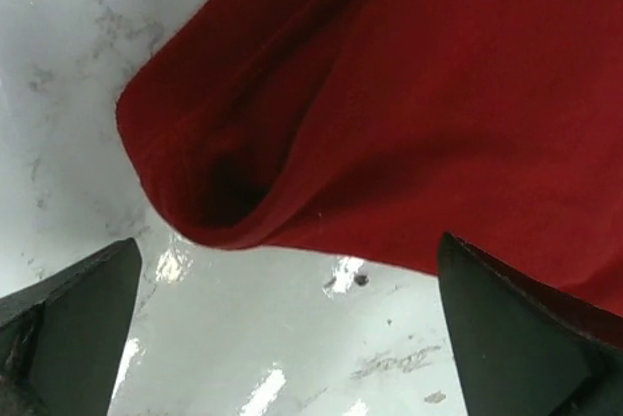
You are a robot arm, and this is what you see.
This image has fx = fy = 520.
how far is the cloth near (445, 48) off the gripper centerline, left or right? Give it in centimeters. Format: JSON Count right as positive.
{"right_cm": 4.6}
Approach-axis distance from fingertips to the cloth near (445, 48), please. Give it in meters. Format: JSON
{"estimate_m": 0.045}
